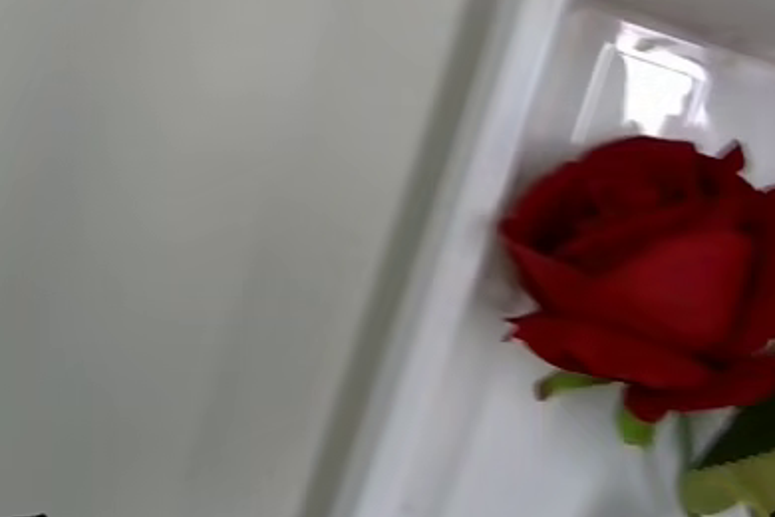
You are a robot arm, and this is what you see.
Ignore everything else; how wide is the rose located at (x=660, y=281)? 7.5 cm.
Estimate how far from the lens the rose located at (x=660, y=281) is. 19.2 cm.
